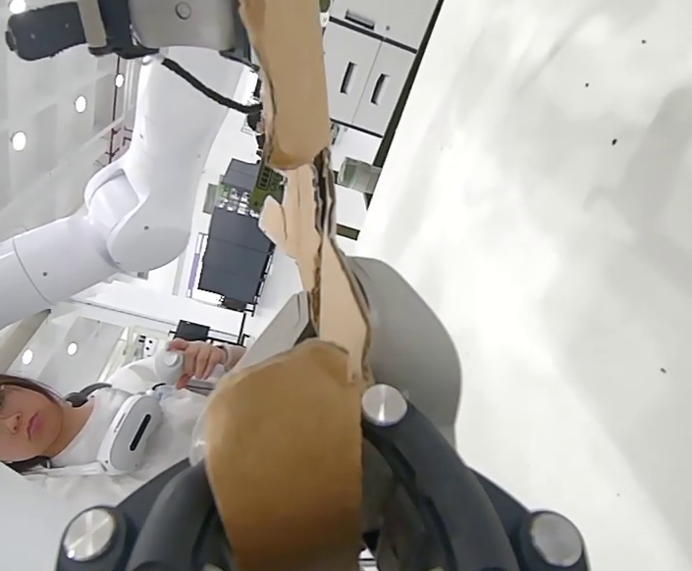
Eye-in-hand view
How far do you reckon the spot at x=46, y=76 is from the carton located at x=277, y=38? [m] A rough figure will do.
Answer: around 6.22 m
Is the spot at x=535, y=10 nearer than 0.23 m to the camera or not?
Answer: no
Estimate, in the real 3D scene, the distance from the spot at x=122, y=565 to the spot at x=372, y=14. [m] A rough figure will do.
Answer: around 1.50 m
